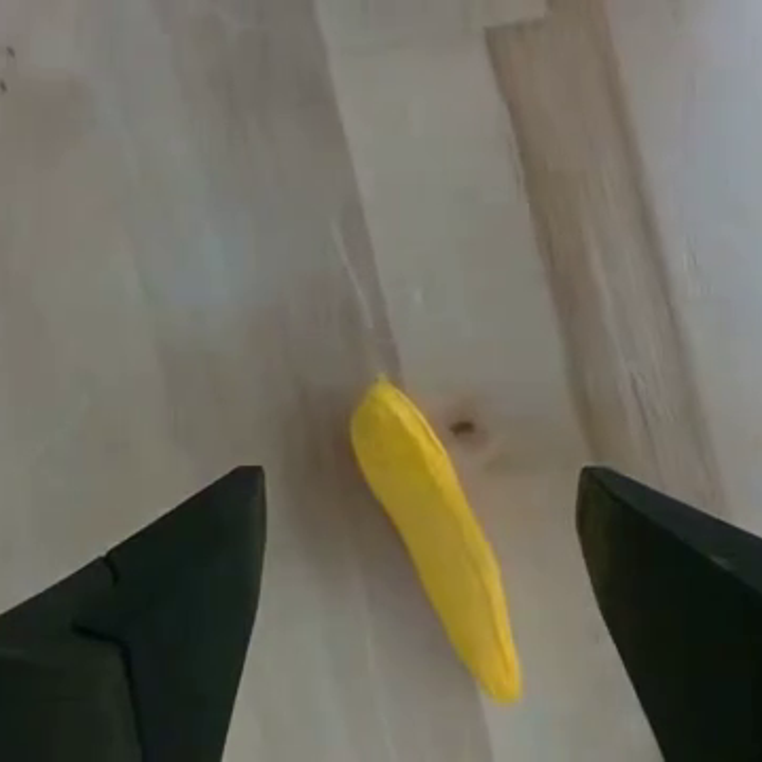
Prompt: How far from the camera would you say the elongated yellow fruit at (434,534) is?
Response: Maybe 123 millimeters.

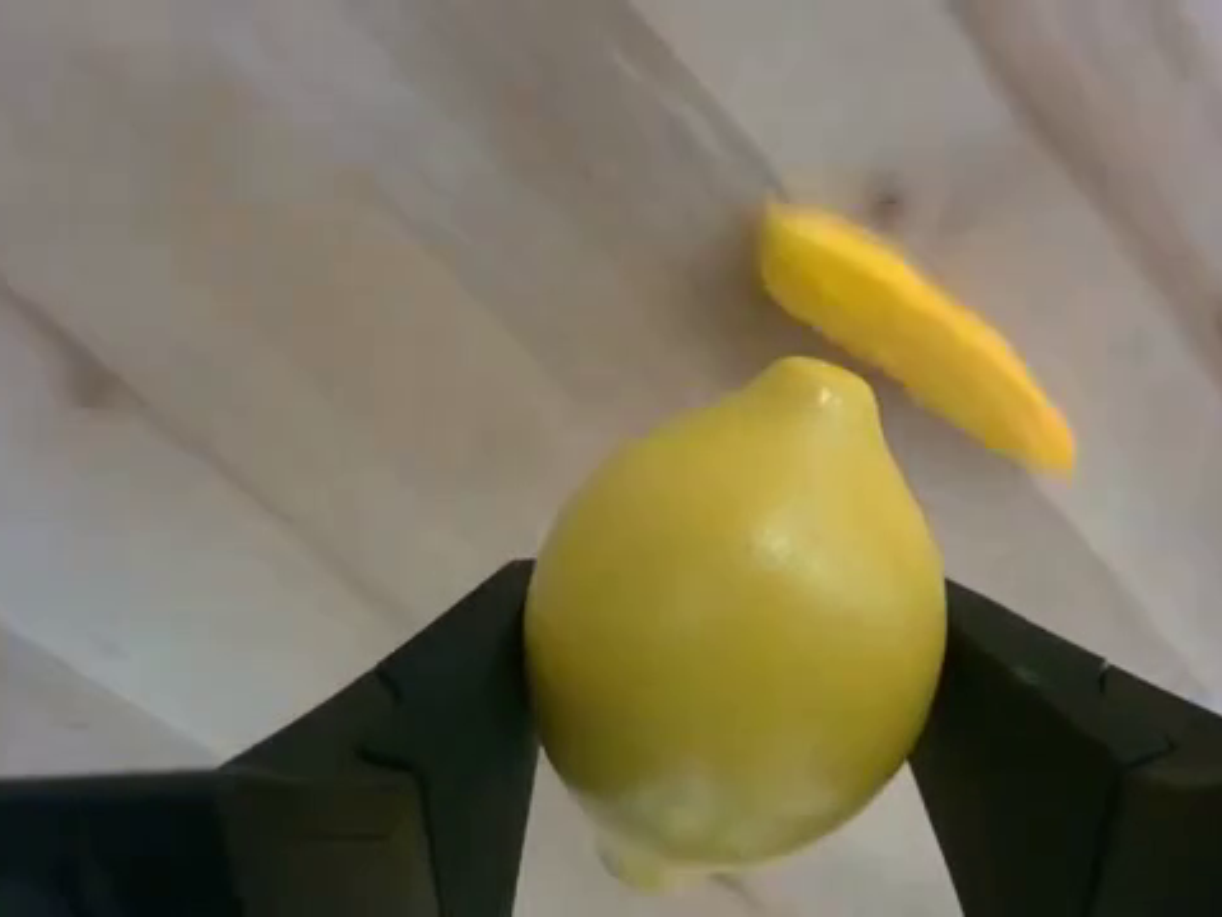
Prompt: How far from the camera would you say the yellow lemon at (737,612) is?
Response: Maybe 73 millimeters.

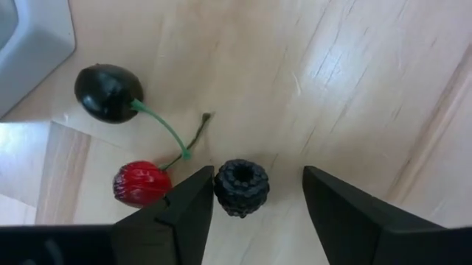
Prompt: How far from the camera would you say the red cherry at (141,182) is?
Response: Maybe 109 millimeters.

